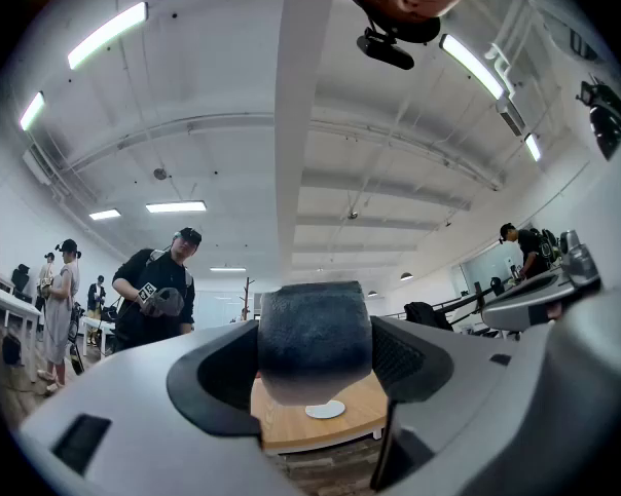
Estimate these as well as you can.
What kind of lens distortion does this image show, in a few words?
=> Wide-angle fisheye distortion
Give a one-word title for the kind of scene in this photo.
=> Workspace
Which of these is closer to the viewer: the point at (316, 339) or the spot at (414, 230)? Reply in plain English.
=> The point at (316, 339), I think.
Taking depth into account, what's the distance between the point at (316, 339) and the spot at (410, 223)? Reply in plain English.
=> Around 5.9 metres.
How much further away from here is the spot at (327, 192) than the spot at (278, 317)? Reply in plain English.
=> 3.3 metres, approximately.
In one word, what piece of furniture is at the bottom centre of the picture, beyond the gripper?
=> Table
